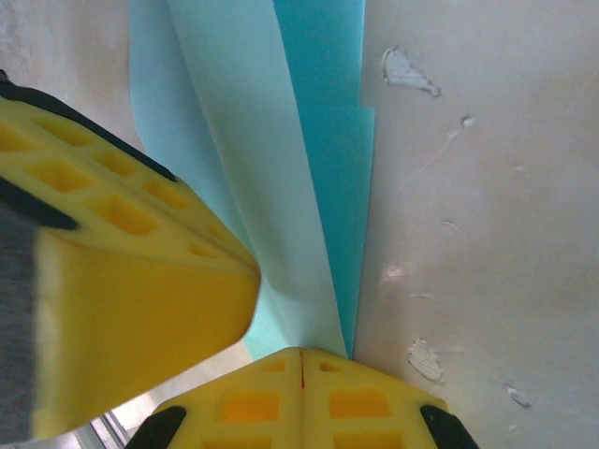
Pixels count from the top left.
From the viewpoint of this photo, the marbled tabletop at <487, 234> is 2.4 inches away.
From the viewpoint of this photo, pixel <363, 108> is 2.8 inches away.
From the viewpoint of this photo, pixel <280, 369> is 3.2 inches away.
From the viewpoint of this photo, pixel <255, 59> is 3.5 inches away.
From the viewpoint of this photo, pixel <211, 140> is 4.2 inches away.
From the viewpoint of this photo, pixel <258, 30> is 3.4 inches away.
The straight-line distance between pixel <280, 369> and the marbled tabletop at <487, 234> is 2.0 inches.
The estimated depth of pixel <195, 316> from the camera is 2.6 inches.
